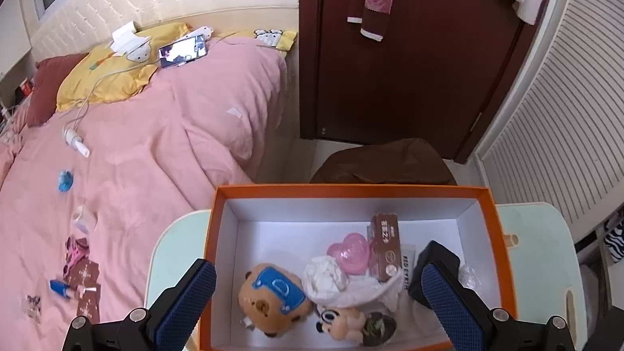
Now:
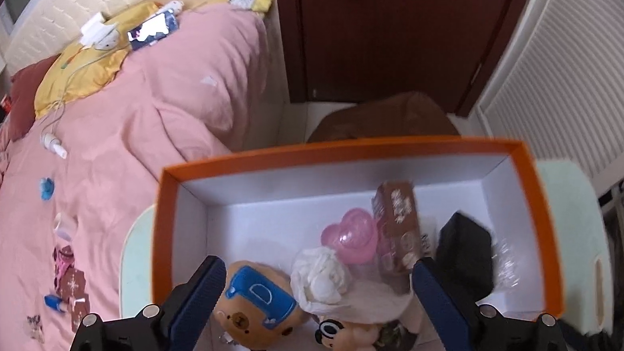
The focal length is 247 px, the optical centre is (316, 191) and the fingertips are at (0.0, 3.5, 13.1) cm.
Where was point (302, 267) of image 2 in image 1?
[310, 269]
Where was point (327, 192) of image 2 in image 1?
[333, 219]
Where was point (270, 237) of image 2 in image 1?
[287, 248]
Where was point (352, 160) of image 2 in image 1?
[354, 197]
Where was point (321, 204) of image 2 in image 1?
[328, 227]
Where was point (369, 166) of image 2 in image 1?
[367, 202]
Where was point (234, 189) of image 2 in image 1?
[263, 210]
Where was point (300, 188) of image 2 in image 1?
[313, 214]
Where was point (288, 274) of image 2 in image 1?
[298, 277]
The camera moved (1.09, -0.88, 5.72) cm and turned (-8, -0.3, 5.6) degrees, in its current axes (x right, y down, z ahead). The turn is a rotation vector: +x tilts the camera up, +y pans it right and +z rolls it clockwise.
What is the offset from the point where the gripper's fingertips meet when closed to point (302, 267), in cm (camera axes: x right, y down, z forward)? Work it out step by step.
Match in image 1: (310, 269)
Lens distortion: small
Corrected for the turn = (310, 269) rotated by (8, 0.3, -5.6) degrees = (317, 233)
Parallax in y = 233 - 267 = -34 px
Pixels from centre = 233 - 191 = 42 px
Depth = (focal length × move down - pixels from centre × move ahead) / parallax = (247 × (-0.88) - 42 × 5.72) / (-34) = (-217.36 - 240.24) / (-34) = -457.6 / (-34) = 13.5 cm
Right of the camera ≈ -0.8 cm
Down from the camera ≈ 4.3 cm
Offset = (right, down, depth) - fingertips = (-0.8, 4.3, 13.5) - (0.0, 3.5, 13.1) = (-0.8, 0.8, 0.4) cm
Between the fingers? yes
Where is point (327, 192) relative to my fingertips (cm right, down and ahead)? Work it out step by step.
Match in image 1: (333, 219)
Lens distortion: small
Corrected for the turn = (333, 219) rotated by (8, 0.3, -5.6) degrees = (335, 183)
Parallax in y = 183 - 192 = -9 px, too small to triangulate
Depth by eye ≈ 17.6 cm
Right of the camera = (x - centre x) × depth / focal length = (327 - 316) × 17.6 / 247 = 0.8 cm
Down from the camera = (y - centre y) × depth / focal length = (192 - 191) × 17.6 / 247 = 0.1 cm
Offset = (right, down, depth) - fingertips = (0.8, 0.1, 17.6) - (0.0, 3.5, 13.1) = (0.8, -3.4, 4.5) cm
Between the fingers? no
